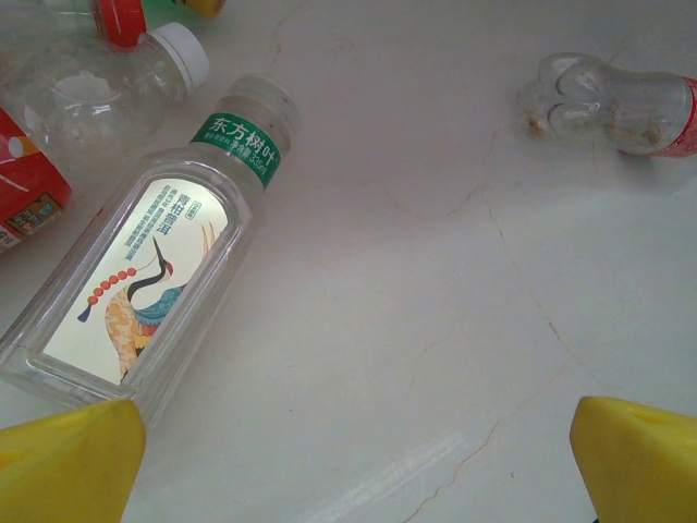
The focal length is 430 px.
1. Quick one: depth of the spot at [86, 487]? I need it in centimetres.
around 7.6 centimetres
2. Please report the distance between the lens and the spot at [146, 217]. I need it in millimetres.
around 156 millimetres
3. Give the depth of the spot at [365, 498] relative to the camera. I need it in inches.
around 8.7 inches
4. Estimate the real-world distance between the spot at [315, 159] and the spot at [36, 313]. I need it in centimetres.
around 16.1 centimetres
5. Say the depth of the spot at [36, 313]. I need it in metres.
around 0.140 metres
